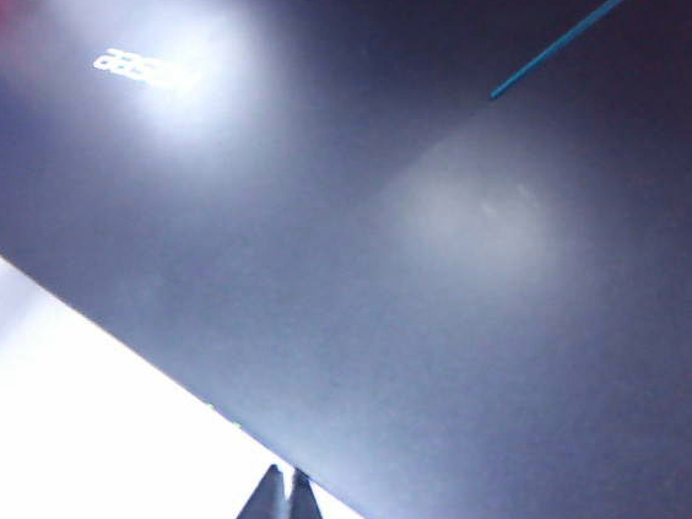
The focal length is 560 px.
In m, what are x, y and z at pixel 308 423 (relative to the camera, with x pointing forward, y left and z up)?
(0.104, 0.007, -0.031)

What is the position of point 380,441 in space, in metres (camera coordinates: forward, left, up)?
(0.098, -0.006, -0.032)

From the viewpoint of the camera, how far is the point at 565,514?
87 millimetres

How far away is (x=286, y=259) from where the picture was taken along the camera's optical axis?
0.128m

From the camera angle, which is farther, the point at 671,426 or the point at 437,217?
the point at 437,217

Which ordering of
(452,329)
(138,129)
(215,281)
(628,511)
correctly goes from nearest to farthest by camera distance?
(628,511)
(452,329)
(215,281)
(138,129)

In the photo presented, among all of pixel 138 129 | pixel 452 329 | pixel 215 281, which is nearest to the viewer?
pixel 452 329

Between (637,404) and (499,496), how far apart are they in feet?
0.091

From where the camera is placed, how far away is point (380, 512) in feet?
0.303

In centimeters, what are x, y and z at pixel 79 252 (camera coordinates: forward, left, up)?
(15.2, 7.3, 0.2)

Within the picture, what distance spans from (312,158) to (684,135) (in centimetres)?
8.6

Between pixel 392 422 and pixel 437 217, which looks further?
pixel 437 217

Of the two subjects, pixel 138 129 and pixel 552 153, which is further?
pixel 138 129

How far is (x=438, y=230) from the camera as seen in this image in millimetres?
123

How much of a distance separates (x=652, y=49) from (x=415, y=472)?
11.8 cm

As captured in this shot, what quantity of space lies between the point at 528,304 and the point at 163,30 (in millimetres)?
171

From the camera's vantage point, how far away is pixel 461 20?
0.546 ft

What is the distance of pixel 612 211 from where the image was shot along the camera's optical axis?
0.116m

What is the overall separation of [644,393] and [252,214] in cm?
9.3

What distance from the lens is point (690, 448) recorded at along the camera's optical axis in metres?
0.089

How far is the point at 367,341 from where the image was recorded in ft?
0.364

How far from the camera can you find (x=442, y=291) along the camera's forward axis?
114 mm

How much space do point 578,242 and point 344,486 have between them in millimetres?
65
